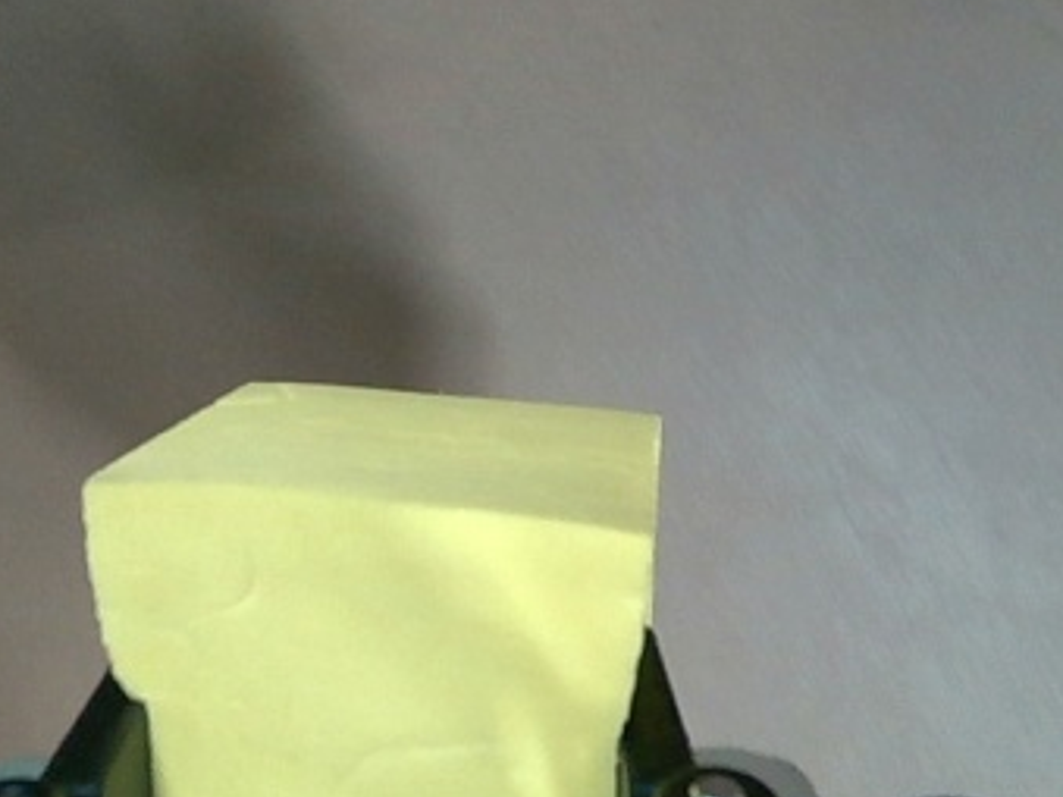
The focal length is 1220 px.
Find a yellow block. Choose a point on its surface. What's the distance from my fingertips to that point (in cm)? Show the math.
Where the fingertips would meet: pixel (390, 679), depth ≈ 16.4 cm
Yellow block: pixel (377, 600), depth ≈ 13.2 cm
Forward = object depth − fingertip depth = 13.2 − 16.4 = -3.2 cm
Right of the fingertips ≈ 0.1 cm
Down from the fingertips ≈ -2.0 cm
Total distance = √(forward² + right² + down²) = √((-3.2)² + 0.1² + (-2.0)²) = 3.8 cm
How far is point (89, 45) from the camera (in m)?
0.265
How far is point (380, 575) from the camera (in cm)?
13.2
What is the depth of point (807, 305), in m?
0.263
